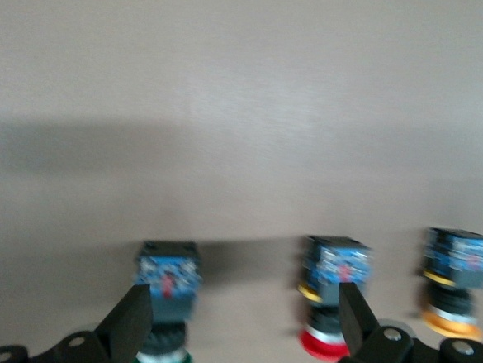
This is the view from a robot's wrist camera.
Would the gripper have to move left or right to meet the green-capped button @ x=168, y=299?
Left
remaining gripper advance to the green-capped button @ x=168, y=299?
1.1 cm
vertical offset, wrist-cam image, gripper line to the green-capped button @ x=168, y=299
Down 1.2 cm
